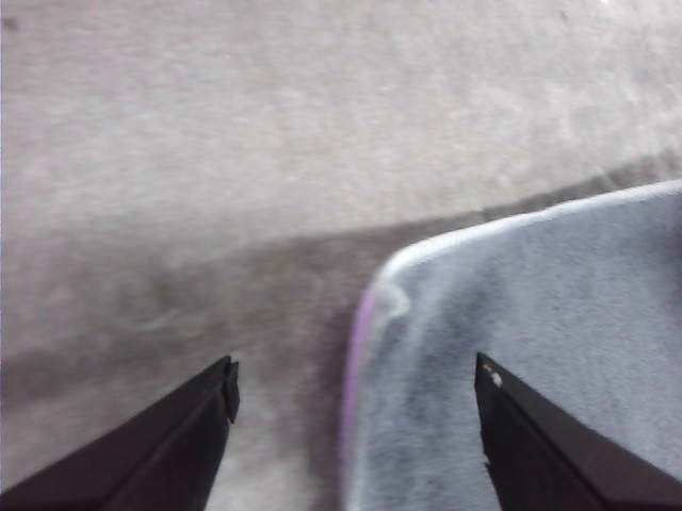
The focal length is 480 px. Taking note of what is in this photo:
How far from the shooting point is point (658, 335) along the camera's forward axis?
0.737ft

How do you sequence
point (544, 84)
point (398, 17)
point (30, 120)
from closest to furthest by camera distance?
point (30, 120), point (398, 17), point (544, 84)

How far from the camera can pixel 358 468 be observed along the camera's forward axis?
14.8cm

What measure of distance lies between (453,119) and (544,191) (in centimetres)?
5.2

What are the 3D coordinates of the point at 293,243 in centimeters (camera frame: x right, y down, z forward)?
(-1.9, -0.4, 15.1)

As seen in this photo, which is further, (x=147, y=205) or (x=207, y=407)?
(x=147, y=205)

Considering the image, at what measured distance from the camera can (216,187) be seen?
14.2 cm

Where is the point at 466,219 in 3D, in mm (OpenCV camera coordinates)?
(42, -13, 184)

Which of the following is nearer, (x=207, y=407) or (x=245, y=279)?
(x=207, y=407)

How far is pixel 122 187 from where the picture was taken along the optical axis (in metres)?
0.131

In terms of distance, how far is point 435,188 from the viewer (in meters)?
0.180

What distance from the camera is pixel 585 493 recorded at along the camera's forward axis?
7.5 centimetres

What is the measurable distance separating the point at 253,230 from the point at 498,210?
0.327 feet

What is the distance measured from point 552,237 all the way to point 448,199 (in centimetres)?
5.4

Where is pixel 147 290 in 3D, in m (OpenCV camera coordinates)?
(-0.055, 0.009, 0.130)

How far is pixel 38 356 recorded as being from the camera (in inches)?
4.58

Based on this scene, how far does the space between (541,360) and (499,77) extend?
118mm

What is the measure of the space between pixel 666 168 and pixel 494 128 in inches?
4.56

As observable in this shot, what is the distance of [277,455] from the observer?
0.453 feet

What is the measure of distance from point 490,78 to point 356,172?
0.081 metres

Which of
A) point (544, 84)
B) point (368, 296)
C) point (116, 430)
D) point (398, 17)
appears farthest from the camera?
point (544, 84)

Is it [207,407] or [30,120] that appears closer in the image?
[207,407]

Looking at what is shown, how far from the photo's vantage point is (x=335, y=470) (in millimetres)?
145
